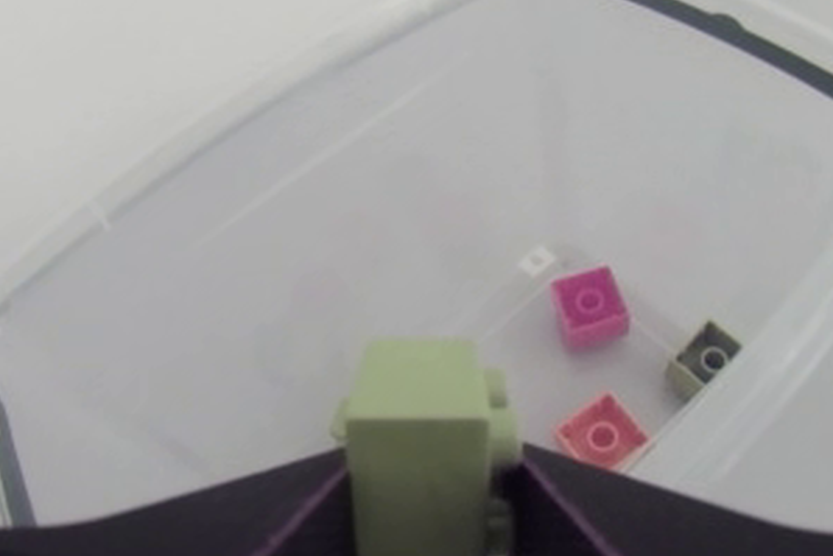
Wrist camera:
Looking at the picture, what's the actual width of the pink brick at pixel (588, 297)? Give it in inches. Answer: about 1.3 inches
Estimate the distance between the camera and the pink brick at pixel (588, 297). Give it in inches. Answer: about 12.1 inches
